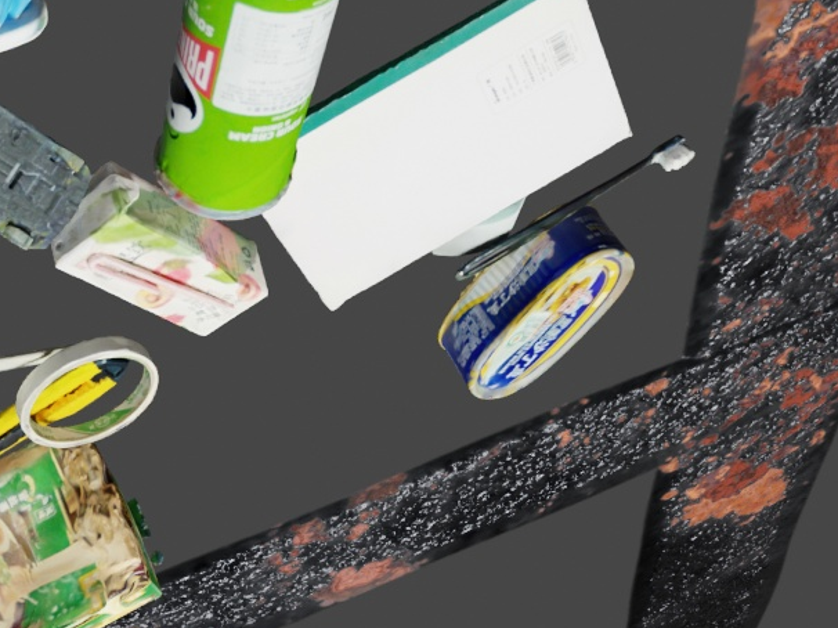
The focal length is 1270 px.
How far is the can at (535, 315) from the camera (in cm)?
85.7
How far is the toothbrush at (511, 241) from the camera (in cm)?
81.1
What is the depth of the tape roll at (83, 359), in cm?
75.3
